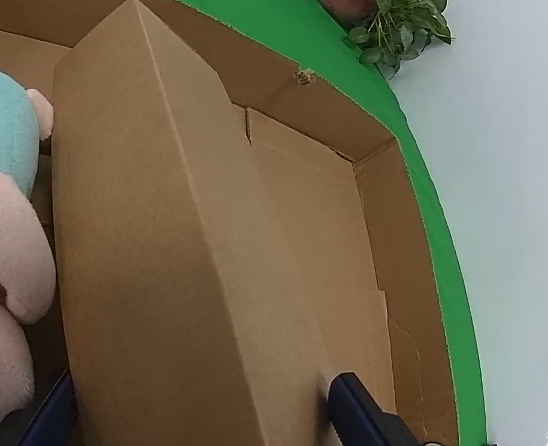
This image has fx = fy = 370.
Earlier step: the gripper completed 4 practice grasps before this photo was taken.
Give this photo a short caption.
Brown carton inside an open cardboard box

which one closer to camera, the big open cardboard box at (319, 86) or the point at (208, 98)? Answer in JSON.
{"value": "point at (208, 98)"}

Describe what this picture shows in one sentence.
An open cardboard box on a green surface holds a smaller brown carton and a pink and light blue plush item, with dark gripper fingers at the bottom edge and a leafy plant near the top.

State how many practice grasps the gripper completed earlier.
The gripper completed 4 practice grasps.

